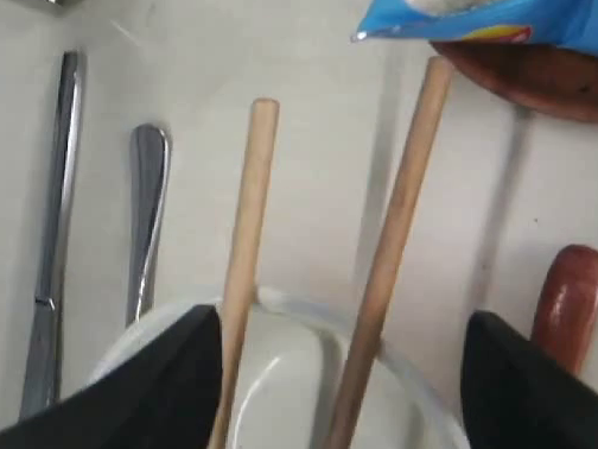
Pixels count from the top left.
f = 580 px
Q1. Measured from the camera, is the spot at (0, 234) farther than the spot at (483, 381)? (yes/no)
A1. yes

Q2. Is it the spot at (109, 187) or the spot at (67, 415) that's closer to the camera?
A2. The nearer one is the spot at (67, 415).

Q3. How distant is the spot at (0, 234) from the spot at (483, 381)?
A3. About 9.8 inches apart.

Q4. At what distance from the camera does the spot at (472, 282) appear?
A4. Its depth is about 7.1 inches.

